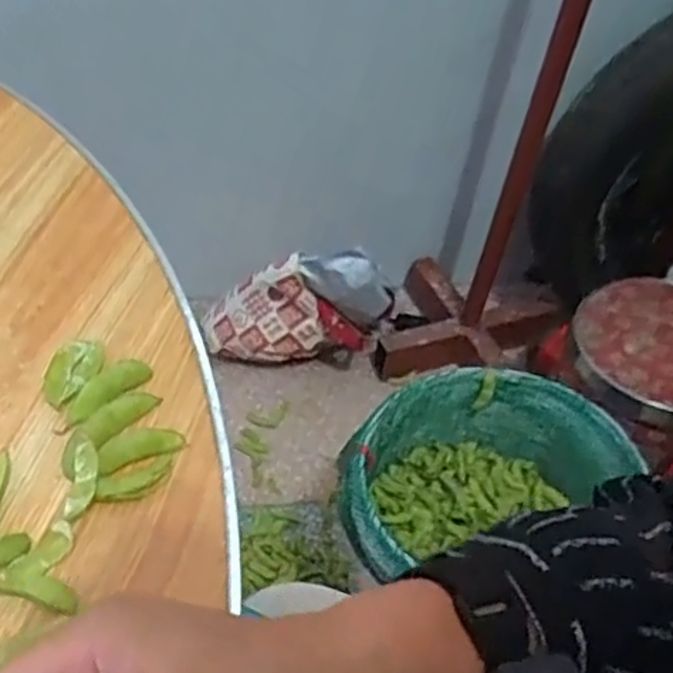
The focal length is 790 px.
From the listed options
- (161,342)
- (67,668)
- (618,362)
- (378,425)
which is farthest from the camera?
(618,362)

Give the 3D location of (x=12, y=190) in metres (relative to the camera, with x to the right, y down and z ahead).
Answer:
(-0.214, -0.095, 0.512)

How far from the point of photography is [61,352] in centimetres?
41.1

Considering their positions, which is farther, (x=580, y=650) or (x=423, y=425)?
(x=423, y=425)

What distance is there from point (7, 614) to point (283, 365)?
1095 mm

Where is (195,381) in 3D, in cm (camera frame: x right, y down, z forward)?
(-7.5, 2.4, 41.1)

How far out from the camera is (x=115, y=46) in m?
1.665

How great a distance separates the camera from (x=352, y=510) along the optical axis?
82.5cm

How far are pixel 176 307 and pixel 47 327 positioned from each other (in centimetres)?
7.3

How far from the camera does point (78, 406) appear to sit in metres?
0.382

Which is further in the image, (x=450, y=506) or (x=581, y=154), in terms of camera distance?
(x=581, y=154)

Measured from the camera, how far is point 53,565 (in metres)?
0.326

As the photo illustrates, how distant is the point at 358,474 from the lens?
0.832 metres

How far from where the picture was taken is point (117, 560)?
1.096ft

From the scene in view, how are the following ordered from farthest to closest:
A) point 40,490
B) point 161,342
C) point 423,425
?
point 423,425 > point 161,342 > point 40,490

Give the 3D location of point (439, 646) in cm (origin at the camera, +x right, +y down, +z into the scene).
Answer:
(3.3, 10.2, 25.3)

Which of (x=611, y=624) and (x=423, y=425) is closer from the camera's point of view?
(x=611, y=624)

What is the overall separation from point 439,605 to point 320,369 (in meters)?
1.188

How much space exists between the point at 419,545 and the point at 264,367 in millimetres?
584

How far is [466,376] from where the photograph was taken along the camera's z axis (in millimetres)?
951

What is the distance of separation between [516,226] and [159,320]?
3.798 ft

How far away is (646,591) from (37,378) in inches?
11.74

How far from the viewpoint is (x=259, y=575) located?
113.4 cm
